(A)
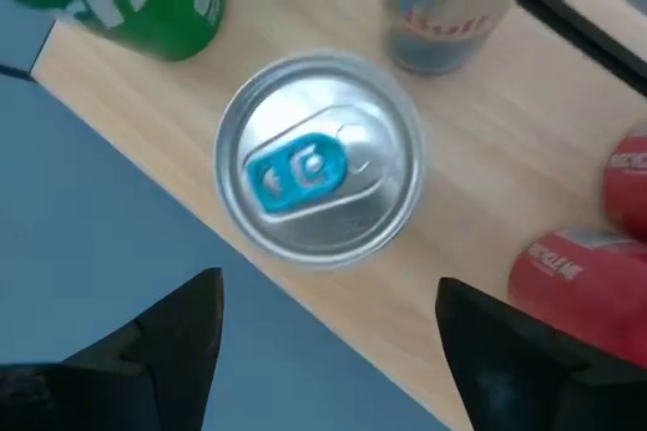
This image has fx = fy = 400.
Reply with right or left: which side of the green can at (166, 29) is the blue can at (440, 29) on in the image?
Right
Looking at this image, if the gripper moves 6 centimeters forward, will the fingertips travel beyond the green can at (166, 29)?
No
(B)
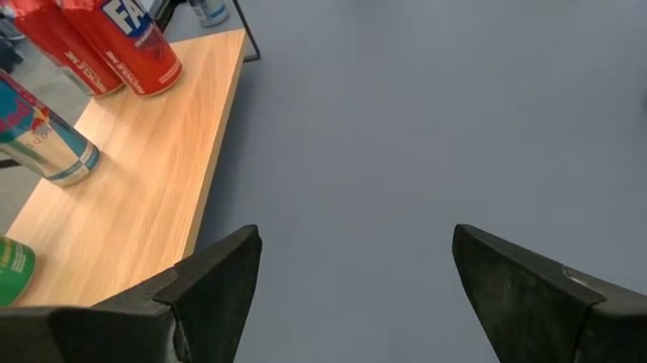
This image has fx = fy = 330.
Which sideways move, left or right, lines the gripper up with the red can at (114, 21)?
Left
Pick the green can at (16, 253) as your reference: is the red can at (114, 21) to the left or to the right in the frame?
Right
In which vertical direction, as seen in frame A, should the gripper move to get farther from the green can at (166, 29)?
Down
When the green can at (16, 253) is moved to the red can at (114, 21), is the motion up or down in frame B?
Up
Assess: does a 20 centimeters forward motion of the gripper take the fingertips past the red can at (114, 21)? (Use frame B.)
No
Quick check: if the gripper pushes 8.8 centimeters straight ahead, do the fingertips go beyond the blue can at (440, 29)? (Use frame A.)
Yes
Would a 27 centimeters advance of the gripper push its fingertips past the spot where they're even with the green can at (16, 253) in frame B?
Yes
